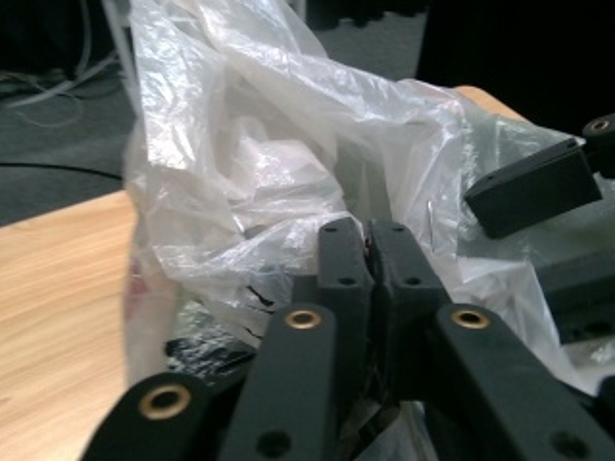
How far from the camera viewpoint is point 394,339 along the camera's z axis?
76 mm

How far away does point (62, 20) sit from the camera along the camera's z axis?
1.60 metres

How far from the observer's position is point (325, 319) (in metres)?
0.07

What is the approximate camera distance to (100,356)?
0.32 m

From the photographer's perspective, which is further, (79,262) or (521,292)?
(79,262)

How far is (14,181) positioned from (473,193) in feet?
5.13

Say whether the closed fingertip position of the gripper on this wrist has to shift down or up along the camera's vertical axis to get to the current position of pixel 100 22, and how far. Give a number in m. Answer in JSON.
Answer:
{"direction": "up", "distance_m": 0.834}

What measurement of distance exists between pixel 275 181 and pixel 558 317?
0.256ft

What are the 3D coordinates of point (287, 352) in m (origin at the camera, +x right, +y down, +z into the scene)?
(-0.003, 0.018, 0.061)

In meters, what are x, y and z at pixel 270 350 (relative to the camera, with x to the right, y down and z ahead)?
(-0.006, 0.018, 0.062)

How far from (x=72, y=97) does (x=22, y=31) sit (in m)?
0.28

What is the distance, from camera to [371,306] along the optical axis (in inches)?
3.29

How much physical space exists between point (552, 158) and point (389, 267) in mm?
88

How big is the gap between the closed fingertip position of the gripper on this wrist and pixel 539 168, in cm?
7.3

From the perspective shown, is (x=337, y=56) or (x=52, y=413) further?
(x=337, y=56)

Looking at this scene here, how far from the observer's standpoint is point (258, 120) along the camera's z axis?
129 mm

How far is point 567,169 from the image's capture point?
0.13m

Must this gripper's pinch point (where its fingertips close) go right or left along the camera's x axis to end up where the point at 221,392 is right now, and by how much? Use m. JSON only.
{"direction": "left", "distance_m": 0.025}

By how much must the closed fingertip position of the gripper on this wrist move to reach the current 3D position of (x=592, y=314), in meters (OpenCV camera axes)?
(0.049, 0.011, -0.025)

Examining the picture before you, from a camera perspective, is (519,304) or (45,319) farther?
(45,319)

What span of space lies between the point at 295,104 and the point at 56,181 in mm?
1469

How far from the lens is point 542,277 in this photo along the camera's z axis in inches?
3.63

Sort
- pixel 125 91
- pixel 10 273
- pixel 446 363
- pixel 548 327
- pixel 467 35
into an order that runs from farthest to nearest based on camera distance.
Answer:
pixel 125 91 > pixel 467 35 > pixel 10 273 > pixel 548 327 > pixel 446 363

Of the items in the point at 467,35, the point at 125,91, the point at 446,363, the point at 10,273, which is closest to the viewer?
the point at 446,363

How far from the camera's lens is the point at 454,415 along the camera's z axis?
62 mm

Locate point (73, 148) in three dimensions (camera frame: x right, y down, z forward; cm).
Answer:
(-80.8, -28.3, 146.1)
